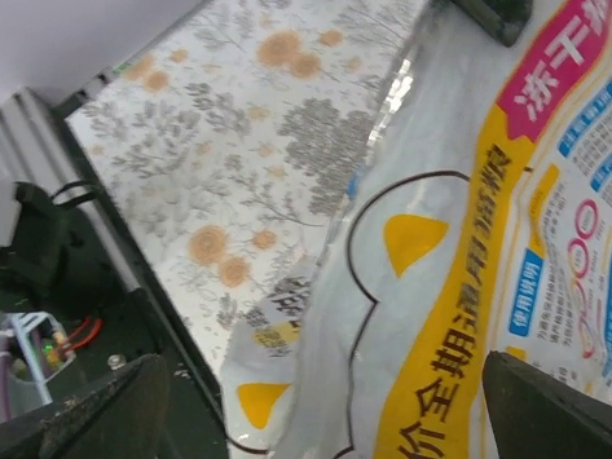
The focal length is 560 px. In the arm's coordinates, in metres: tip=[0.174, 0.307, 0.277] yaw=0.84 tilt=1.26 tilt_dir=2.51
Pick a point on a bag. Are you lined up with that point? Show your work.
Bag: pixel (502, 238)
Spot straight below the gripper: (360, 394)
Error right in the image ~ 0.051 m
Error up in the image ~ 0.058 m
Image right, in the arm's axes = (cos(yaw), sin(yaw)) = (cos(0.84), sin(0.84)) = (0.667, 0.745)
Image up, in the arm's axes = (-sin(yaw), cos(yaw)) = (-0.745, 0.667)
Move = error right * image right + error up * image up = 0.051 * (0.667, 0.745) + 0.058 * (-0.745, 0.667) = (-0.009, 0.077) m
Target = tip + move = (0.174, 0.307) + (-0.009, 0.077) = (0.165, 0.384) m
Distance to move = sqrt((-0.009)**2 + 0.077**2) = 0.078 m
Lined up (within 0.02 m)? 0.078 >= 0.02, so no
